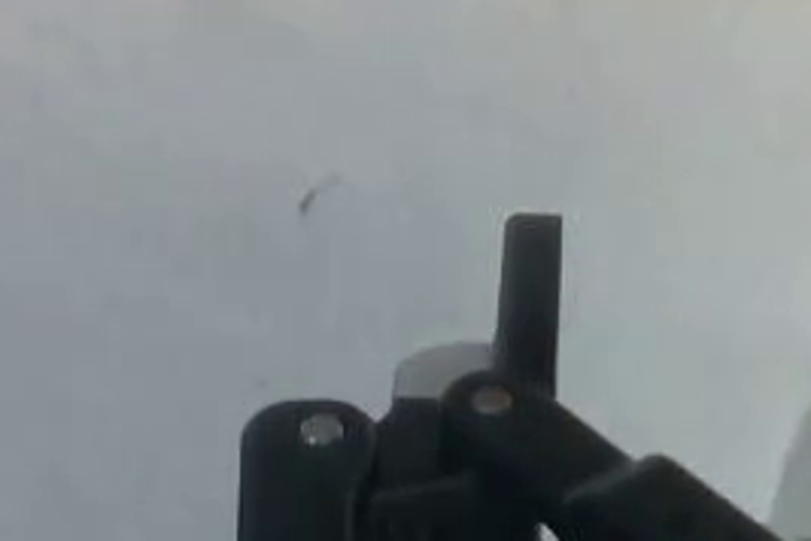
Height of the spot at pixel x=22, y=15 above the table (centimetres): 0.0
